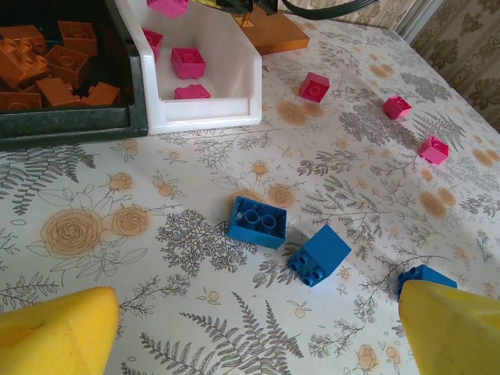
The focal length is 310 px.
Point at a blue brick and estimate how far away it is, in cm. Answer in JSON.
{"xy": [318, 258], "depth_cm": 24.9}
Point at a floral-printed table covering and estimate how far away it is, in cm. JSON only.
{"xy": [127, 215], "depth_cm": 24.8}
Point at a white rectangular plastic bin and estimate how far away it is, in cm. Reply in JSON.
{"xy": [207, 29], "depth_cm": 37.3}
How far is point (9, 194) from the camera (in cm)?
22.6
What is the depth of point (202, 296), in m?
0.232
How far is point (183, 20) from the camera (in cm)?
37.4
